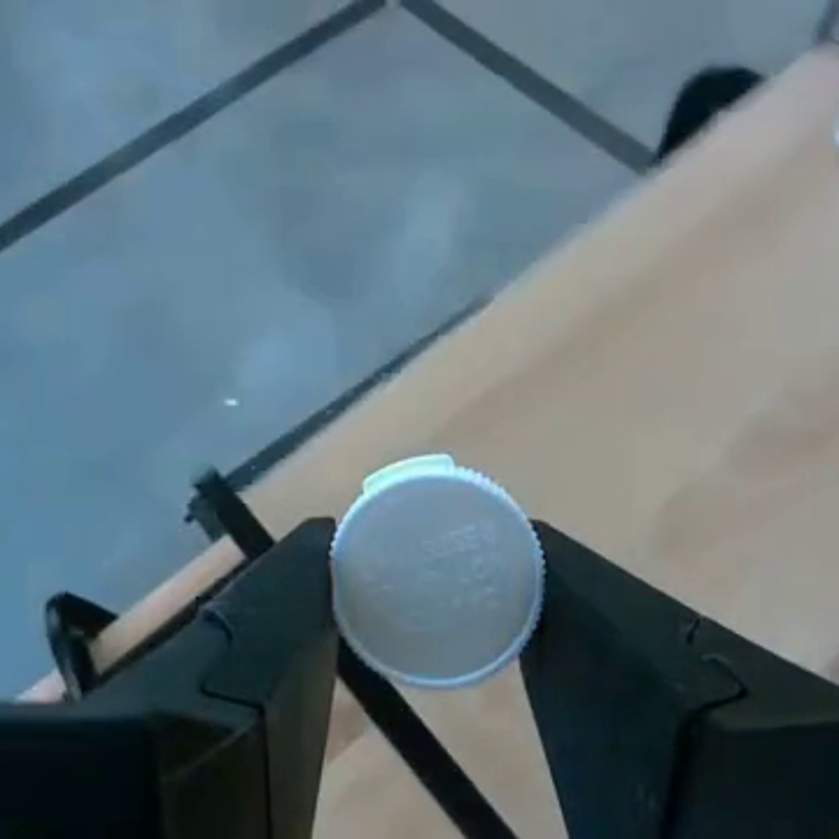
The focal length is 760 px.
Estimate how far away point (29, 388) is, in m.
1.521
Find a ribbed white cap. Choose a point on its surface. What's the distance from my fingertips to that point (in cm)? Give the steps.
Where the fingertips would meet: pixel (438, 557), depth ≈ 11.0 cm
Ribbed white cap: pixel (439, 560), depth ≈ 8.7 cm
Forward = object depth − fingertip depth = 8.7 − 11.0 = -2.3 cm
Right of the fingertips ≈ -0.2 cm
Down from the fingertips ≈ -0.4 cm
Total distance = √(forward² + right² + down²) = √((-2.3)² + (-0.2)² + (-0.4)²) = 2.3 cm
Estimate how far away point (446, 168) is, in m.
1.671
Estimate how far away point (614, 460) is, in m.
0.313
